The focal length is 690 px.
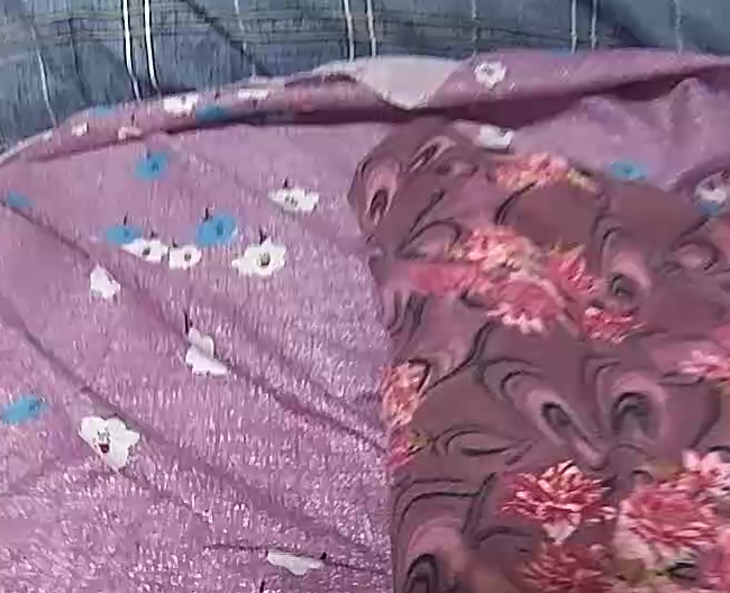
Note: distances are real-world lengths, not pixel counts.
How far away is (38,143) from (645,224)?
1.195ft

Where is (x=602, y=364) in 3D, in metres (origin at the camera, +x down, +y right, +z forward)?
(0.018, 0.070, 0.195)

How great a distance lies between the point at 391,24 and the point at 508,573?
14.18 inches

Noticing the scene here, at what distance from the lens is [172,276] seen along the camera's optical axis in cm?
29.7

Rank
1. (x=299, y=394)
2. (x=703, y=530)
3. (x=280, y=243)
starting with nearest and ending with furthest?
(x=703, y=530) → (x=299, y=394) → (x=280, y=243)

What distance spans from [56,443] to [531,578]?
17.0cm

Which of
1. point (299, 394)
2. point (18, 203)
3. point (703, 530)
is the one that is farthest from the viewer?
point (18, 203)

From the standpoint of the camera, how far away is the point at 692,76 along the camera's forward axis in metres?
0.372

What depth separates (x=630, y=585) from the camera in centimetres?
14.6

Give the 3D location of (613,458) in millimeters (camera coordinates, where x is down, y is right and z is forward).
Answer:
(40, 65, 167)

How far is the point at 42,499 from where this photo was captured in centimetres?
20.9

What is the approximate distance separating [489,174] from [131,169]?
0.730 ft

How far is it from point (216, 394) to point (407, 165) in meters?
0.108

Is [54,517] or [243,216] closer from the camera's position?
[54,517]

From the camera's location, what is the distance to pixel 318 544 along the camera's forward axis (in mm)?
192

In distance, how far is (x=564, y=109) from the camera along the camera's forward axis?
376mm

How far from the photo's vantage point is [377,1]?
41.4 centimetres

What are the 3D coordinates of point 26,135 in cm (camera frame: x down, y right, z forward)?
(-11.8, -22.4, 42.0)

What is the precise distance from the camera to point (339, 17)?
0.415m

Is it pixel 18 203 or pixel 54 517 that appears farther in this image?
pixel 18 203

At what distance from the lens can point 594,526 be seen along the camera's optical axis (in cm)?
15.7

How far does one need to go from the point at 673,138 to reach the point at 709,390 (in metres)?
0.226
